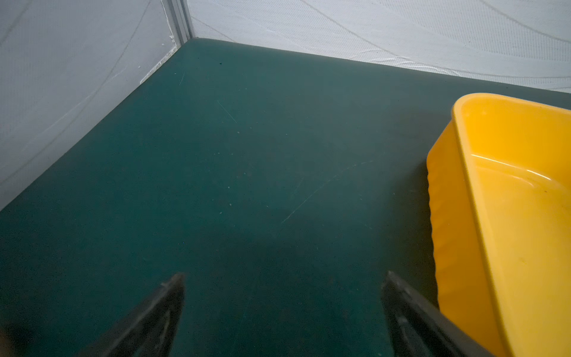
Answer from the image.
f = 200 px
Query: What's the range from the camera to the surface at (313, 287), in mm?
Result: 151 millimetres
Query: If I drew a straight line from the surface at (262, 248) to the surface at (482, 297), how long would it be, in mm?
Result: 135 millimetres
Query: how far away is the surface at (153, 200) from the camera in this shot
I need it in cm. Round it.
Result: 19 centimetres
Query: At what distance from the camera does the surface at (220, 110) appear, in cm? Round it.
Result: 27 centimetres
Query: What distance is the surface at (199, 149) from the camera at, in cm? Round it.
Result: 23 centimetres
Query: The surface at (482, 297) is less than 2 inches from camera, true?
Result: No
